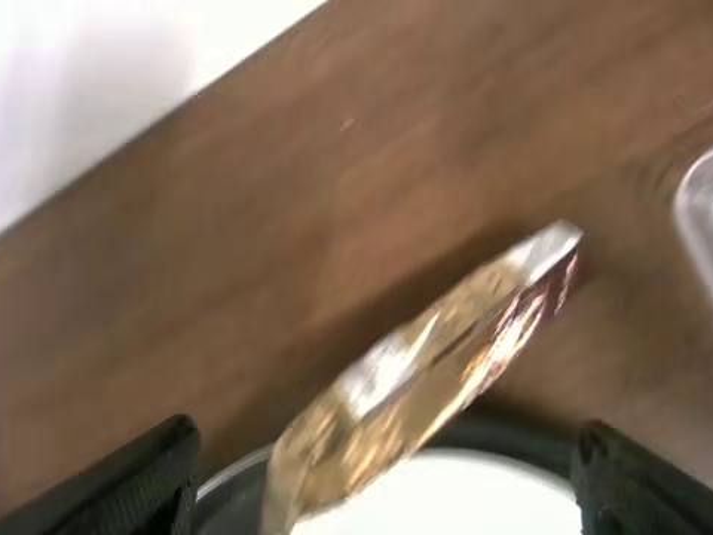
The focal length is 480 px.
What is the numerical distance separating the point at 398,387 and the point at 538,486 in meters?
0.07

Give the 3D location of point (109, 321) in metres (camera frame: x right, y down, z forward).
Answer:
(-0.140, 0.031, 0.282)

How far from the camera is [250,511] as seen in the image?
9.36 inches

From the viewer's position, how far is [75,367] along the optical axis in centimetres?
28.8

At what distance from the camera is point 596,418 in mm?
195

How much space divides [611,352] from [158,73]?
0.25 m

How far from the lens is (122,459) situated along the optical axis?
74 millimetres

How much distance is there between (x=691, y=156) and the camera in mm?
189

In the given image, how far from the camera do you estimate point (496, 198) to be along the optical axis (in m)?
0.21

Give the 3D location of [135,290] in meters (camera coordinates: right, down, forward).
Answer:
(-0.123, 0.013, 0.277)

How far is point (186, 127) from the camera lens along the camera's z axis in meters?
0.27

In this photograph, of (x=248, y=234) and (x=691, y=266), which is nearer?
(x=691, y=266)

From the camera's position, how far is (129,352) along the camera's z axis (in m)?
0.28

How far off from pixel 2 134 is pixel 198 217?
0.10 metres

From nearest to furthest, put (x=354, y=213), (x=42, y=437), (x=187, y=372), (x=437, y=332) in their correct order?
(x=437, y=332) < (x=354, y=213) < (x=187, y=372) < (x=42, y=437)

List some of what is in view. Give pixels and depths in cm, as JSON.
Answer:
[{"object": "wrapper", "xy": [431, 357], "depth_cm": 18.3}]

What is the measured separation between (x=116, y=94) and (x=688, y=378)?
0.29m
